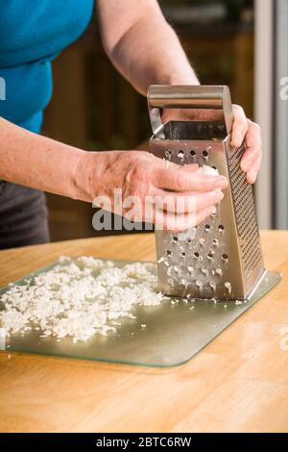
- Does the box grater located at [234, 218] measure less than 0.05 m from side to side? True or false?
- false
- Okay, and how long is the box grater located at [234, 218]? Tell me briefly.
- Measured end to end, the box grater located at [234, 218] is approximately 0.24 m.
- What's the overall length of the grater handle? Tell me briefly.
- The overall length of the grater handle works out to 0.09 m.
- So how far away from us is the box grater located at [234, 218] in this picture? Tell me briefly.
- The depth of the box grater located at [234, 218] is 1.39 m.
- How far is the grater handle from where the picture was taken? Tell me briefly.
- The grater handle sits 1.37 m from the camera.
